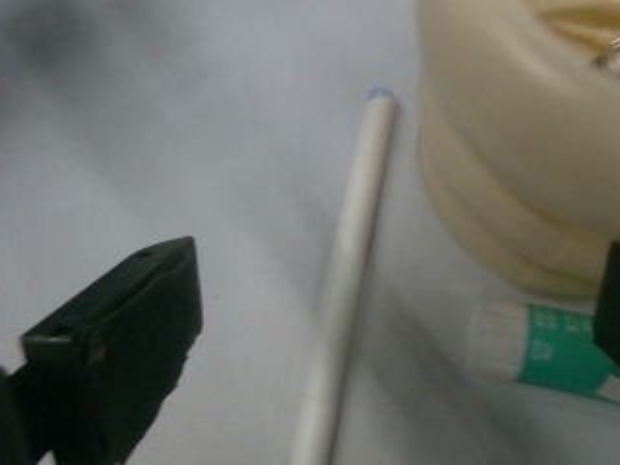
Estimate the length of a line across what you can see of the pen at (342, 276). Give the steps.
Physical span ≈ 1.3 cm
Edges: (326, 273), (360, 280)
Span in the image = √((360 - 326)² + (280 - 273)²) = 35 px
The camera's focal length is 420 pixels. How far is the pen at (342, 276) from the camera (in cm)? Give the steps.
Depth = focal length · physical span / span in the image = 420 · 1.3 / 35 = 15.6 cm
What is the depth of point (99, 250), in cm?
17.9
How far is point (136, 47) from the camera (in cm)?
20.6
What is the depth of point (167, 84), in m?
0.20
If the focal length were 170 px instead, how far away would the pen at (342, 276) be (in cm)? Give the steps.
Depth = focal length · physical span / span in the image = 170 · 1.3 / 35 = 6.3 cm
